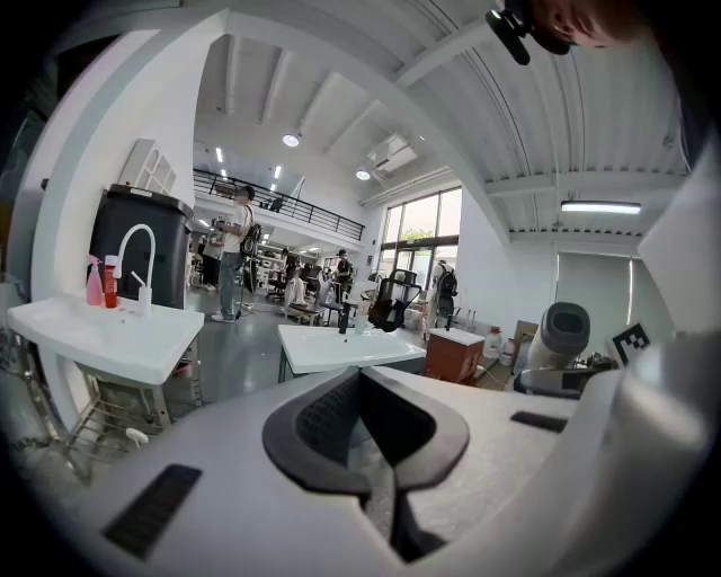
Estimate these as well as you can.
1. What is the distance between the camera and the sink table at column 339, row 353, in feet?
Roughly 2.3 feet
2. What is the distance between the camera and the surface at column 269, row 215, in feet?
Roughly 18.8 feet
3. What is the distance between the camera and the surface at column 423, row 303, in feet?
Roughly 15.1 feet
4. What is the distance between the camera and the surface at column 243, row 309, in feet?
Roughly 8.3 feet
5. What is the distance between the camera and the surface at column 364, row 258, in feet?
Roughly 26.0 feet
6. What is the distance between the camera and the surface at column 453, row 238, in feet?
Roughly 15.4 feet
7. How far from the sink table at column 339, row 353 is the surface at column 453, row 238, in feet?
Roughly 17.3 feet
